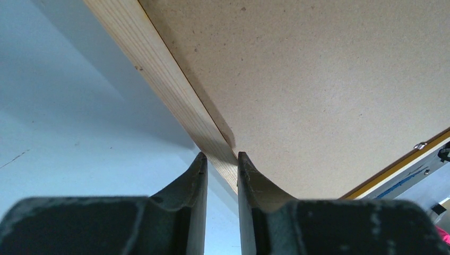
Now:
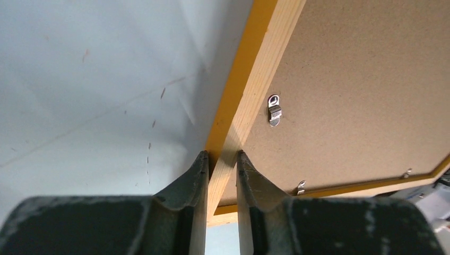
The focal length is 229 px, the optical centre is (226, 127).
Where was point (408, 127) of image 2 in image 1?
[365, 122]
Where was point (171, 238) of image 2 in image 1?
on the gripper
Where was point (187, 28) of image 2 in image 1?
out of view
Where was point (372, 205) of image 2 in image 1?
on the gripper
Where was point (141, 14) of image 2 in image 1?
out of view
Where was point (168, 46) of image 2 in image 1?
out of view
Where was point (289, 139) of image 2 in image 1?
hidden
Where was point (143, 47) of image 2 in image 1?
out of view
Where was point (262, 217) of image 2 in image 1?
on the gripper
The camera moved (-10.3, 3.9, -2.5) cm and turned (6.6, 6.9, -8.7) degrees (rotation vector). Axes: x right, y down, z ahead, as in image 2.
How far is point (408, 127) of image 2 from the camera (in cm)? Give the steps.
In image 1: (365, 122)
Lens distortion: small
Corrected for the turn = (365, 122) rotated by (-6.6, -6.9, 8.7) degrees = (328, 166)
Disparity in x = 328 - 408 = -80 px
Pixels from centre = 328 - 226 = 102 px
Depth = (focal length · move right - pixels from centre · move ahead) / disparity = (229 · (-10.3) - 102 · (-2.5)) / (-80) = (-2358.7 - (-255)) / (-80) = -2103.7 / (-80) = 26.3 cm
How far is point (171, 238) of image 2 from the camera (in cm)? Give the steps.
In image 1: it moves with the camera, so can't triangulate
Depth by eye ≈ 4.7 cm
